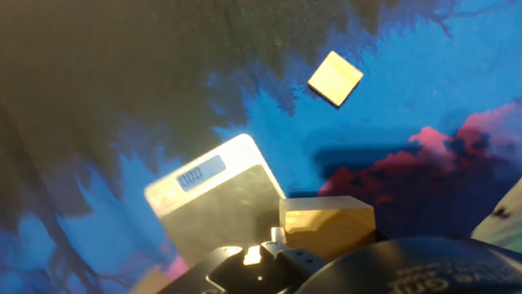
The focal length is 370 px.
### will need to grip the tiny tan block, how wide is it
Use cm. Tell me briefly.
In reality, the tiny tan block is 3.1 centimeters wide.

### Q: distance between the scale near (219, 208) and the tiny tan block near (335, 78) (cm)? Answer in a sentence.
Measured in 3D, the distance from the scale to the tiny tan block is 14.2 centimeters.

